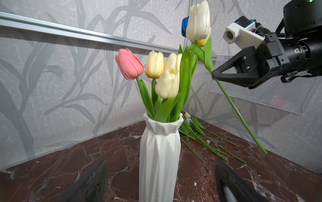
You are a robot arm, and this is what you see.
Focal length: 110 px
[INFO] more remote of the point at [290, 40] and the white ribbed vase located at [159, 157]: The point at [290, 40].
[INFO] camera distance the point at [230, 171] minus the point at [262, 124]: -49 centimetres.
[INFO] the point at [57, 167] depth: 36 centimetres.
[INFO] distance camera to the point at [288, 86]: 44 centimetres.
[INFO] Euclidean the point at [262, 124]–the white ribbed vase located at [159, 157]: 65 centimetres.
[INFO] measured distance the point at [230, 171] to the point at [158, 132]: 12 centimetres.
